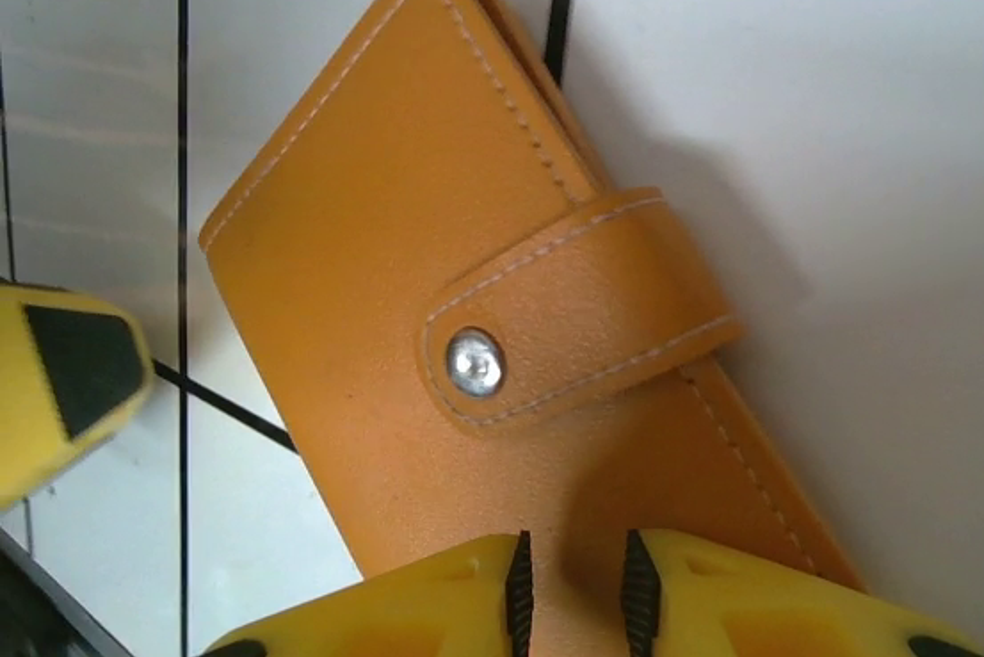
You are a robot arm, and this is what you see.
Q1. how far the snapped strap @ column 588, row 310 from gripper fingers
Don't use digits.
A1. Four centimetres.

